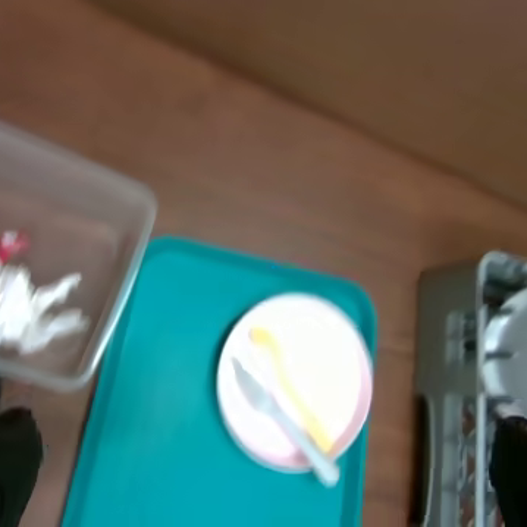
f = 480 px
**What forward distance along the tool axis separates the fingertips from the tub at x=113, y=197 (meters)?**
I'd say 0.364 m.

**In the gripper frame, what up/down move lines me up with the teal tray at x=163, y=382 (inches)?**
You'd move 10.0 in down.

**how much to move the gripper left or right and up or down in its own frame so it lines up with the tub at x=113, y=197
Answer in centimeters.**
Go 14.6 cm left and 7.0 cm down.

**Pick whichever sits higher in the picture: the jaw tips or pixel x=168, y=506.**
The jaw tips are higher in the picture.

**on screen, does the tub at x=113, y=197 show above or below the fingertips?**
In the image, the tub at x=113, y=197 is above the fingertips.

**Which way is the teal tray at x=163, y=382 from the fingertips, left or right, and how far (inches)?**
4.2 in left.

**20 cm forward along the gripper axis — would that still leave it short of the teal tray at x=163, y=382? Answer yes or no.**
yes

